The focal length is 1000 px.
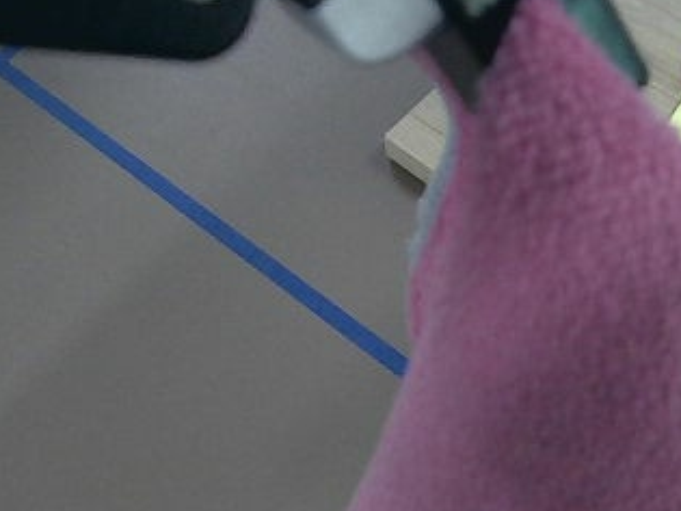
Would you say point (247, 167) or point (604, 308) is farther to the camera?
point (247, 167)

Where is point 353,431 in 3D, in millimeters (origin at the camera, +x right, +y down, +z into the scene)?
(6, 82, 461)

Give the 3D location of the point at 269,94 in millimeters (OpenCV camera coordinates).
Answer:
(-40, -90, 577)

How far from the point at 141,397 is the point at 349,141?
17.8 cm

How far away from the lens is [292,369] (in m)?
0.483

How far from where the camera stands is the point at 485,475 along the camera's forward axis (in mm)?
135

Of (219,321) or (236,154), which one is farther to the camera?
(236,154)

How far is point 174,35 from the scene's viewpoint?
0.114m

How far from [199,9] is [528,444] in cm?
6.8

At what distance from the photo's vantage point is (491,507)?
136 mm

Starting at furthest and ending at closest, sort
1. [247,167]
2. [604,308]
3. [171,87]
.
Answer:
[171,87], [247,167], [604,308]

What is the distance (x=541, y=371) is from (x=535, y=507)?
0.020 m

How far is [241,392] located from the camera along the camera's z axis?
48.0cm

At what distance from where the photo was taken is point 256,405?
1.560 ft

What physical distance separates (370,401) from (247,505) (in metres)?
0.075

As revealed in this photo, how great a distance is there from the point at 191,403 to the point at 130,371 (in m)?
0.038

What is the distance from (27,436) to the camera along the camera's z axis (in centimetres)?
48.4

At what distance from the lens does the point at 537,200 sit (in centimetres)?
13.1

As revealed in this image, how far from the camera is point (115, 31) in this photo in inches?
4.39

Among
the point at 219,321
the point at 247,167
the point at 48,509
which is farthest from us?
the point at 247,167

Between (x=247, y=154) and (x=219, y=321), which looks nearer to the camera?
(x=219, y=321)

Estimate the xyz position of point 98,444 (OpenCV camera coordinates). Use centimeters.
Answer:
(-11.6, 9.1, 47.6)

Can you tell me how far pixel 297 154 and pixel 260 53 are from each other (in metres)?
0.079
